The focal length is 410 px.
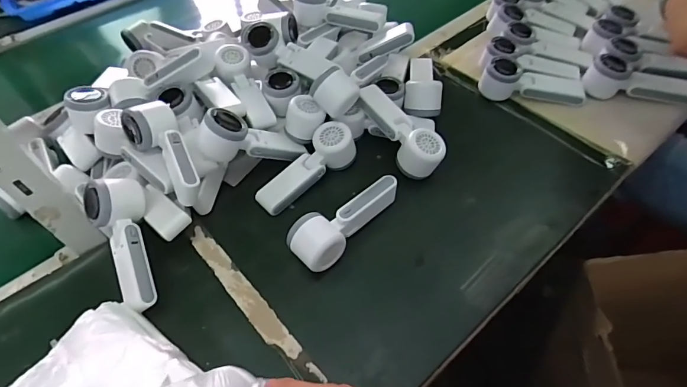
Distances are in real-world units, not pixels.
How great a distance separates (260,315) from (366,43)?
18.88 inches

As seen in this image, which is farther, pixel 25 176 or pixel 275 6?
pixel 275 6

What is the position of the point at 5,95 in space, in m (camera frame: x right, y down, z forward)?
(-0.818, -0.236, 0.989)

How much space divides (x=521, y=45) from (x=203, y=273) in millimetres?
625

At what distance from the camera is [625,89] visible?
2.157 feet

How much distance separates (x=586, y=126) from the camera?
65.9 cm

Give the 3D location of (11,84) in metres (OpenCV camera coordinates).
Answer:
(-0.798, -0.262, 0.984)

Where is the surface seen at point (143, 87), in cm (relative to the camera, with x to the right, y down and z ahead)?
(-30.1, -16.0, 61.7)

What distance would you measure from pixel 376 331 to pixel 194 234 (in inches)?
10.99

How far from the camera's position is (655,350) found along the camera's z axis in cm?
92.3

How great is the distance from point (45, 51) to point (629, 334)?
1.881 metres

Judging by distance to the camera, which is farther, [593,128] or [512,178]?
[593,128]

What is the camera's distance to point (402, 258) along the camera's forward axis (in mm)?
525

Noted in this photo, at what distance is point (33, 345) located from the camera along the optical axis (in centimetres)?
47.0

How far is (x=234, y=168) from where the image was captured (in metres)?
0.627

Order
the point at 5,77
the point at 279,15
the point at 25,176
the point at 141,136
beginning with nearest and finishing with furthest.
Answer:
the point at 25,176, the point at 141,136, the point at 279,15, the point at 5,77

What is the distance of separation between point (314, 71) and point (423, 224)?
29.7cm

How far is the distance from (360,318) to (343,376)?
0.067m

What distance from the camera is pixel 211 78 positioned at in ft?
2.138

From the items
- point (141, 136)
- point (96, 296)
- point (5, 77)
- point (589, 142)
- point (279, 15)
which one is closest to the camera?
point (96, 296)

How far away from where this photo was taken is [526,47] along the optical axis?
2.414 ft

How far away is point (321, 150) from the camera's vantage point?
1.951ft

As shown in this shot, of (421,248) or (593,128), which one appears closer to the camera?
(421,248)
